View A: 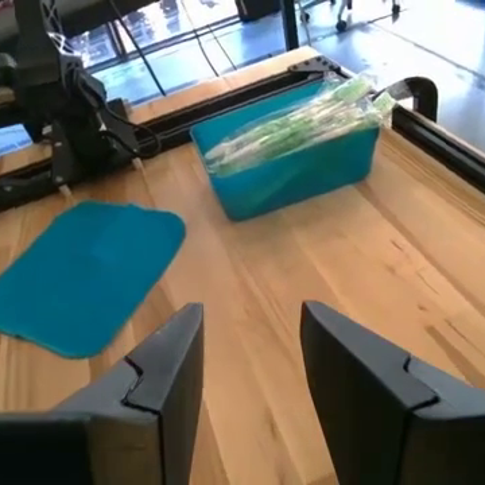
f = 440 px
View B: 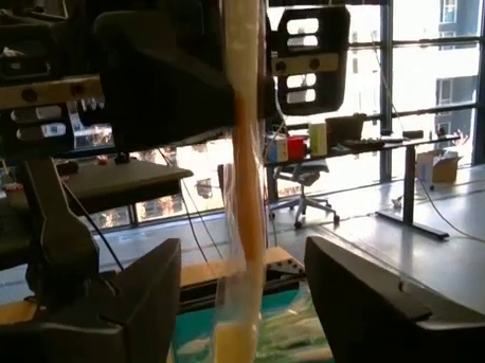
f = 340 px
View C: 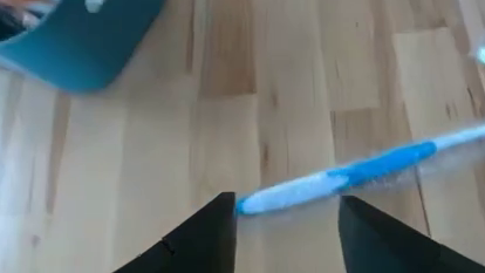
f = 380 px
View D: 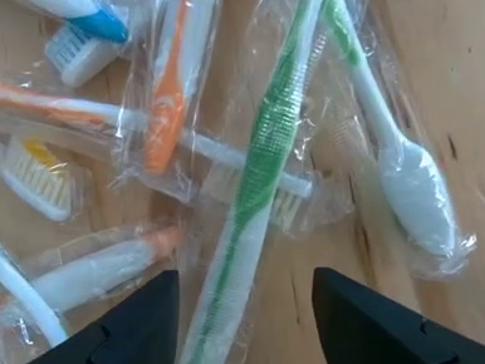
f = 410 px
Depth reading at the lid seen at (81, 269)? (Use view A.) 476 millimeters.
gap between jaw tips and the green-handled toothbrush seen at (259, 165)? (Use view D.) 31 millimeters.
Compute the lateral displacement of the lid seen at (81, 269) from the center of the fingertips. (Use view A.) Left 160 millimeters.
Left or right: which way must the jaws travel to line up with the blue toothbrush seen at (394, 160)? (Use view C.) Right.
